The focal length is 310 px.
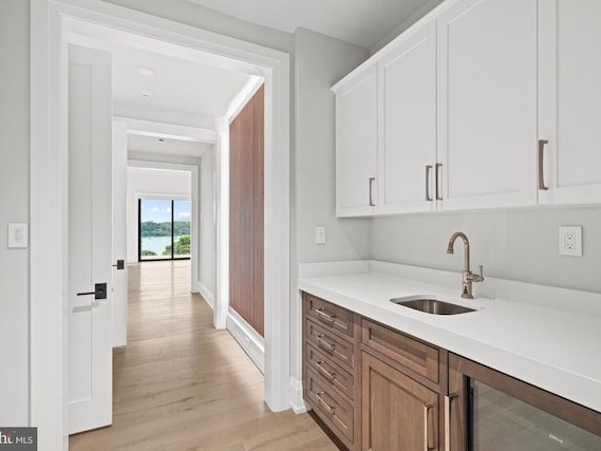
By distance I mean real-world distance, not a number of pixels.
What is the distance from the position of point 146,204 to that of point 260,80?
9.48 metres

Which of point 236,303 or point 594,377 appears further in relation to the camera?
point 236,303

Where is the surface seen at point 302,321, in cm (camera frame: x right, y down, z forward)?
(2, 68, 220)

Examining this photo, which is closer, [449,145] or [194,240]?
[449,145]

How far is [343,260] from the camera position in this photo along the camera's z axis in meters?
2.33

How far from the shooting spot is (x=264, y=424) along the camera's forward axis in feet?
6.68

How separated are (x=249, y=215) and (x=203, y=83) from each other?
55.0 inches

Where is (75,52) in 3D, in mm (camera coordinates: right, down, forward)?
(-1359, -1047, 1899)

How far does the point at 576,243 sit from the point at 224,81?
3018 millimetres

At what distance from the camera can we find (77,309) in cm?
197

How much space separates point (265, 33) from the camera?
2.18m

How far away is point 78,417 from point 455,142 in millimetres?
2690

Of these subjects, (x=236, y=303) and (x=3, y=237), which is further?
(x=236, y=303)

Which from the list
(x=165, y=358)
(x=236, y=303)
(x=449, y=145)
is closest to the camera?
(x=449, y=145)

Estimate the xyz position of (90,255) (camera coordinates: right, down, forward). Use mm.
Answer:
(-1330, 187, 1990)

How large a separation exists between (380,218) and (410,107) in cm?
88

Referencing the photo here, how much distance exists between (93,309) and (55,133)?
3.61ft

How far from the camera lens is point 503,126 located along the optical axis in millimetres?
1231

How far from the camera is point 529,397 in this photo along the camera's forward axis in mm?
857

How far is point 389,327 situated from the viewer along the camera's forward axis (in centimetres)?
136

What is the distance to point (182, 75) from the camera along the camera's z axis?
2.97 m

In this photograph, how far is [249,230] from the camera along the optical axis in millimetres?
3218

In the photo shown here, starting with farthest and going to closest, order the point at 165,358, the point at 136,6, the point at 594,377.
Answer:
the point at 165,358, the point at 136,6, the point at 594,377
